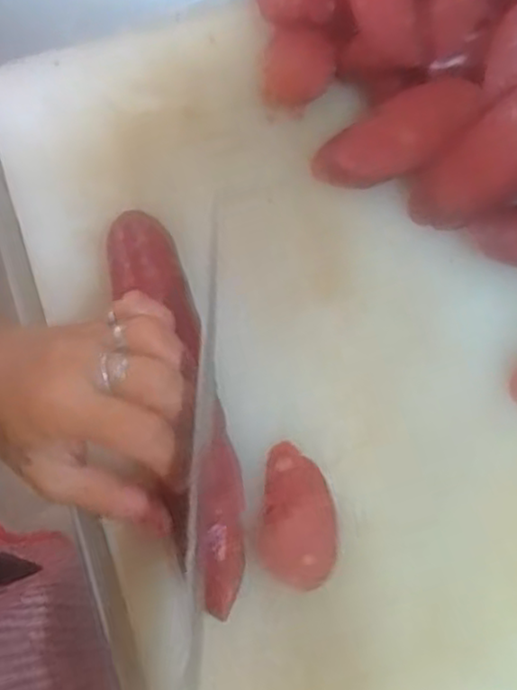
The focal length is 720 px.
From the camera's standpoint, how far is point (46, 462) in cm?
32.1

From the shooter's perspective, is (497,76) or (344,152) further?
(344,152)

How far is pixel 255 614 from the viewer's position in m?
0.35

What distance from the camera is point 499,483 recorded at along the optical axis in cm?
36.7

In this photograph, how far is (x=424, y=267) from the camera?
40.4 centimetres

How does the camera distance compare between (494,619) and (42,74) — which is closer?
(494,619)

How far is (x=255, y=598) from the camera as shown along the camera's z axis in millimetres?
349

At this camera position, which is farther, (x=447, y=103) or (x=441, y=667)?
(x=447, y=103)

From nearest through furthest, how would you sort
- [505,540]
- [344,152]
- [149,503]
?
[149,503]
[505,540]
[344,152]

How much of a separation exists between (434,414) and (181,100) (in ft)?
0.76

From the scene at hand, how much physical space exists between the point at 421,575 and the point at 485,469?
6.3cm

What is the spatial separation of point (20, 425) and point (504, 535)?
0.775 ft

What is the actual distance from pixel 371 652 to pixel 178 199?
257 millimetres

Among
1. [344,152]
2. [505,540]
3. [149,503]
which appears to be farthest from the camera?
[344,152]

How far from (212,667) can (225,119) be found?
29.6 centimetres

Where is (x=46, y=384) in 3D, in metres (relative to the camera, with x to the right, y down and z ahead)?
(-0.089, 0.016, 0.303)

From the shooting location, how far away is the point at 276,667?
343mm

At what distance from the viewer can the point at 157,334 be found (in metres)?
0.31

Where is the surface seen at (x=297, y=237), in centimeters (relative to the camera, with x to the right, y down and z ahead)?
(2.2, -6.0, 40.3)

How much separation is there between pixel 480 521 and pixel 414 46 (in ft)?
0.85

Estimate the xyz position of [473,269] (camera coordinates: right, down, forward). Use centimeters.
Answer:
(12.1, -4.2, 40.5)

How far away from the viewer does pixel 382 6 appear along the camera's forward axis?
0.40 m

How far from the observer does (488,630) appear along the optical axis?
34.4 centimetres
